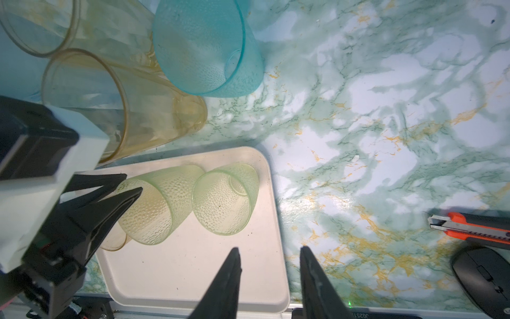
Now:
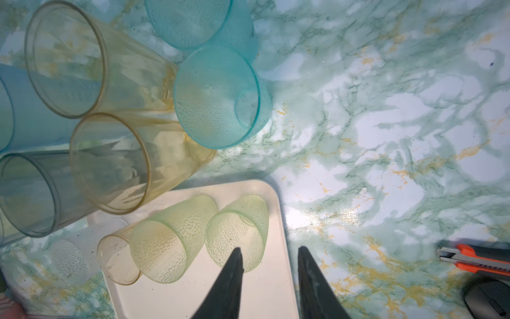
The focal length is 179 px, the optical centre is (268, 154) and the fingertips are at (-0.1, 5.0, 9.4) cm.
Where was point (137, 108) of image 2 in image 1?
[119, 59]
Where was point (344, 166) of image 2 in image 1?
[336, 132]
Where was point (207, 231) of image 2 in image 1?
[194, 193]
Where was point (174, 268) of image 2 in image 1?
[160, 232]
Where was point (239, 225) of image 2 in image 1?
[229, 194]
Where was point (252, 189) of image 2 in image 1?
[243, 158]
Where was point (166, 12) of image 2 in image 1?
out of view
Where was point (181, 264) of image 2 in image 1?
[168, 228]
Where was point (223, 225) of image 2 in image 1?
[212, 191]
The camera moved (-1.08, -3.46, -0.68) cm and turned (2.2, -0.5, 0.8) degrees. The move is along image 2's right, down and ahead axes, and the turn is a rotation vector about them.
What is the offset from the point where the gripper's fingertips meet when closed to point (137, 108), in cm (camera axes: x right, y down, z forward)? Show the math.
Match in image 1: (119, 59)
Lens distortion: small
With the camera's turn undone = (119, 59) rotated by (-2.2, 0.5, -0.8) degrees = (123, 70)
Parallax in y = 70 − 108 = -38 px
Pixels from centre = 70 − 154 = -84 px
Depth = (focal length × move down − pixels from centre × move ahead) ÷ parallax = (179 × (-3.46) − (-84) × (-0.68)) ÷ (-38) = (-619.34 − 57.12) ÷ (-38) = -676.46 ÷ (-38) = 17.8 cm
Right of the camera ≈ -13.2 cm
Down from the camera ≈ -4.3 cm
Offset = (right, down, depth) − fingertips = (-13.2, -4.3, 17.8) − (-0.1, 5.0, 9.4) = (-13.1, -9.3, 8.4) cm
Would closing now pinch that exact spot? no
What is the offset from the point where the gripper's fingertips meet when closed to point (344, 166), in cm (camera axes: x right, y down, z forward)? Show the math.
Match in image 1: (336, 132)
Lens distortion: small, but non-square pixels can throw off triangulation
Depth ≈ 24.7 cm
Right of the camera ≈ 10.3 cm
Down from the camera ≈ 1.4 cm
Offset = (right, down, depth) − fingertips = (10.3, 1.4, 24.7) − (-0.1, 5.0, 9.4) = (10.4, -3.6, 15.3) cm
Would closing now pinch that exact spot? no
